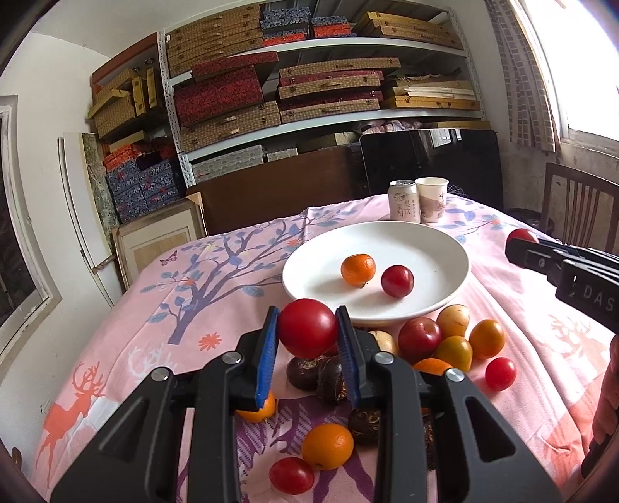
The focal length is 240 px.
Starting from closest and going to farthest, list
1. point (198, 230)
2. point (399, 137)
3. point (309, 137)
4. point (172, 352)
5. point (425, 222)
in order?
point (172, 352), point (425, 222), point (399, 137), point (198, 230), point (309, 137)

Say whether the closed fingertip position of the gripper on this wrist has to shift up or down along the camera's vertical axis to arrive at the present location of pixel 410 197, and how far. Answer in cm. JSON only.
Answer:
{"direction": "up", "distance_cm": 14.5}

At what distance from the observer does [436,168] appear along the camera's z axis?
42.53 inches

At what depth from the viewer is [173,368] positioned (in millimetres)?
233

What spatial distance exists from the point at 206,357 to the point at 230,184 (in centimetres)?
106.6

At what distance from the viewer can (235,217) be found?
1.196 meters

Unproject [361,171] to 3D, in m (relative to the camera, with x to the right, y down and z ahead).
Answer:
(0.287, -0.431, 1.164)

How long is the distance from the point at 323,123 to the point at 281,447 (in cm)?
126.2

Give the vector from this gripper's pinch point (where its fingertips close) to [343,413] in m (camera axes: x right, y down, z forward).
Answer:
(0.031, 0.096, 0.032)

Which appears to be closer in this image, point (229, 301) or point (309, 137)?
point (229, 301)

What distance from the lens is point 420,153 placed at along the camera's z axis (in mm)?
1056

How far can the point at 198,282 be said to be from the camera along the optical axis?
421mm

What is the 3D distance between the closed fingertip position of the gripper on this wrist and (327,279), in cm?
20.9

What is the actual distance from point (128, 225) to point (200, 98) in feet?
2.722

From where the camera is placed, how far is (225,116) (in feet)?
3.294

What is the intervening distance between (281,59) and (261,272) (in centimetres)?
139.4

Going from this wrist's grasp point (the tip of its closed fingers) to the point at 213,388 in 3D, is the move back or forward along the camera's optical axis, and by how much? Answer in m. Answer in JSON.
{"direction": "back", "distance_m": 0.069}

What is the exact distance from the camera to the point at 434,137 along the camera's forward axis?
102.3 cm

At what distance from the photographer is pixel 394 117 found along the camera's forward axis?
1.102 metres

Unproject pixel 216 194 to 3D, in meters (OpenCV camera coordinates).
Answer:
(-0.471, -0.319, 1.160)

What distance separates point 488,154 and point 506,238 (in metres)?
1.218

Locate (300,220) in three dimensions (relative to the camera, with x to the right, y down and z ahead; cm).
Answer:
(-1.4, -8.6, 58.7)

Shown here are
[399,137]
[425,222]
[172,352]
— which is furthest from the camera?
[399,137]

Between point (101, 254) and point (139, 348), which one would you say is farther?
point (101, 254)

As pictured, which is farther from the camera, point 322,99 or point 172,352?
point 322,99

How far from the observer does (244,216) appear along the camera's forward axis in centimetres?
119.8

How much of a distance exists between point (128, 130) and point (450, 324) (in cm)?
181.3
